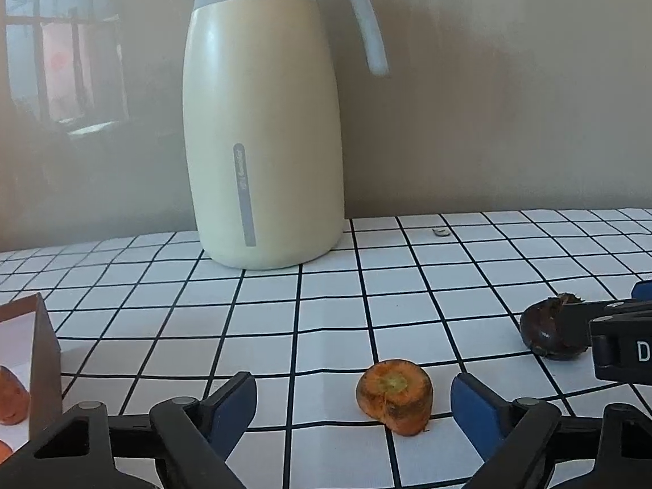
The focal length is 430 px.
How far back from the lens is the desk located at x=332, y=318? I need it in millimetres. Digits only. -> 281
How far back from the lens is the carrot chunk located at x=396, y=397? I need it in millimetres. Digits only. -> 184
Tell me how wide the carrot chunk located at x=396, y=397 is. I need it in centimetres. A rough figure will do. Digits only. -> 4
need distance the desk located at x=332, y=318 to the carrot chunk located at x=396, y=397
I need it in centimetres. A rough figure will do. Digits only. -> 11
